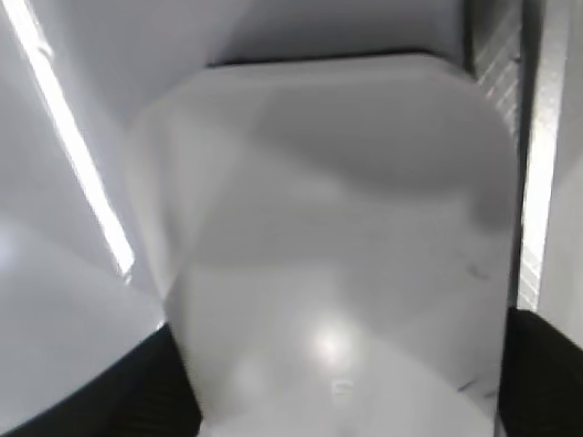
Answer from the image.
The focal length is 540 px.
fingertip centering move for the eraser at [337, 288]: left: 0.3 centimetres, up: 2.7 centimetres
